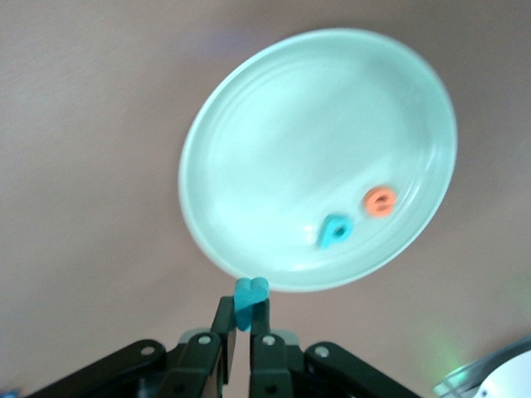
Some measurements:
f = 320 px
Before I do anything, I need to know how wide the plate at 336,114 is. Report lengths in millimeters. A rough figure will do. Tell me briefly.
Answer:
Around 197mm across.
